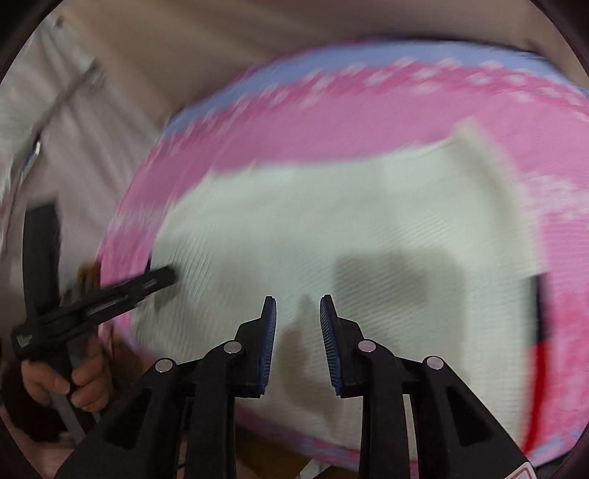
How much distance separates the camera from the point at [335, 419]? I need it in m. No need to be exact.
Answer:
0.14 m
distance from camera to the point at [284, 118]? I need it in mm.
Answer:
330 mm
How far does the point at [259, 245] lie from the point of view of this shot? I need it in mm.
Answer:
241 mm
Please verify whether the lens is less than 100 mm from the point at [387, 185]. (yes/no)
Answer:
no
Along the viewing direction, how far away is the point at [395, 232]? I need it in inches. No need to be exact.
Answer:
7 in
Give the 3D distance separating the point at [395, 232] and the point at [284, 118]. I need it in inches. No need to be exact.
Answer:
11 in
